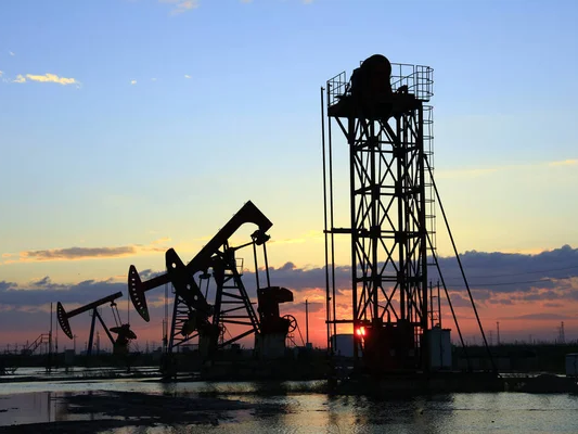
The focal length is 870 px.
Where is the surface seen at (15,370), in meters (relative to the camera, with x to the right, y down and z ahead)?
(-24.35, 13.67, 77.36)

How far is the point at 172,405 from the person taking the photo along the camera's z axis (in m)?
29.8

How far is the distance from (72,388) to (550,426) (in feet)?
89.5

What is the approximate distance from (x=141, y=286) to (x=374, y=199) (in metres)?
24.7

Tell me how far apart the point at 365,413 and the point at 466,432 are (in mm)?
5255

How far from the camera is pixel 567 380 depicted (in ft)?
121

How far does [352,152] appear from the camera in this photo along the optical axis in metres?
37.9

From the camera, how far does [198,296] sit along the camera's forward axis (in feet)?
181

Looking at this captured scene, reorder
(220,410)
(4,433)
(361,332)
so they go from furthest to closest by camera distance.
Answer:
1. (361,332)
2. (220,410)
3. (4,433)

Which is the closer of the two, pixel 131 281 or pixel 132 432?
pixel 132 432

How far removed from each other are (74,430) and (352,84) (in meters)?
21.2

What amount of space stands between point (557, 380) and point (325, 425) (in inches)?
648

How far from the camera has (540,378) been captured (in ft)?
120

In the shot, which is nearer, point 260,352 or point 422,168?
point 422,168

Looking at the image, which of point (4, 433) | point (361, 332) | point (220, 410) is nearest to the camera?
point (4, 433)

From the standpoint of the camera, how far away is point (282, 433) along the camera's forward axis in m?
22.0

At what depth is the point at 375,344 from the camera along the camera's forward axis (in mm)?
36422

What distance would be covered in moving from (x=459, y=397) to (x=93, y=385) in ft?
71.7

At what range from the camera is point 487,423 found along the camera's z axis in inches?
930

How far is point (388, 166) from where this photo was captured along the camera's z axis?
1504 inches

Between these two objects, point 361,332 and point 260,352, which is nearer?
point 361,332

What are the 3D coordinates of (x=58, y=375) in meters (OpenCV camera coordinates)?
(-16.86, 11.60, 63.36)

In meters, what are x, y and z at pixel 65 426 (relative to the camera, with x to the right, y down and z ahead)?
(-5.98, 5.62, 23.25)
